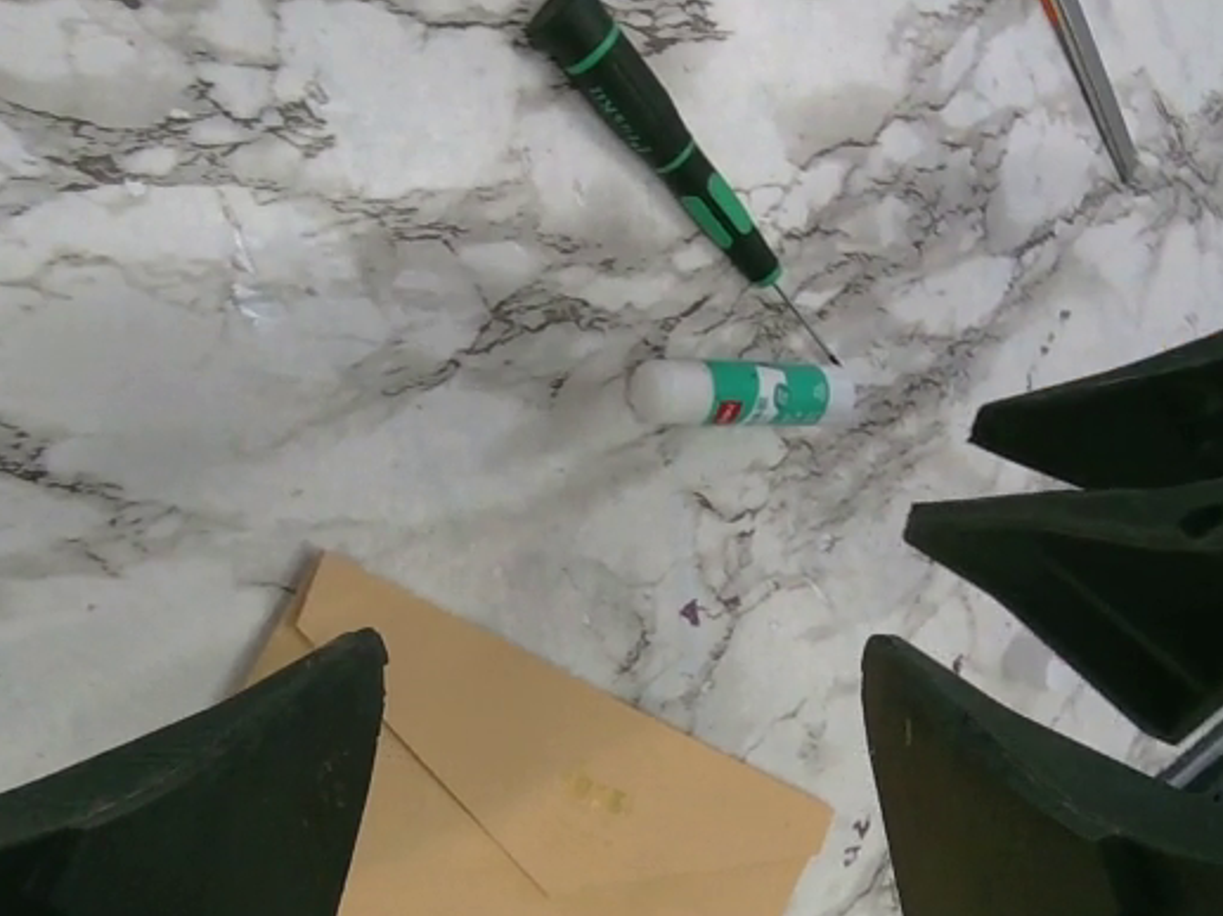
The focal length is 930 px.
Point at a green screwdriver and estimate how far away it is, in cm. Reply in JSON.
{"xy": [573, 29], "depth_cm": 22.1}
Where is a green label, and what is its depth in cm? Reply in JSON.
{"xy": [753, 391], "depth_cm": 26.7}
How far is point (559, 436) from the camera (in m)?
0.253
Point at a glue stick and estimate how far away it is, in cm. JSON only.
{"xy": [673, 391], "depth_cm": 25.3}
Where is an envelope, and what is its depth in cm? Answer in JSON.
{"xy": [573, 876], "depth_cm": 27.5}
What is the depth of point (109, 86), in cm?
17.8
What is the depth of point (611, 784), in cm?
28.0
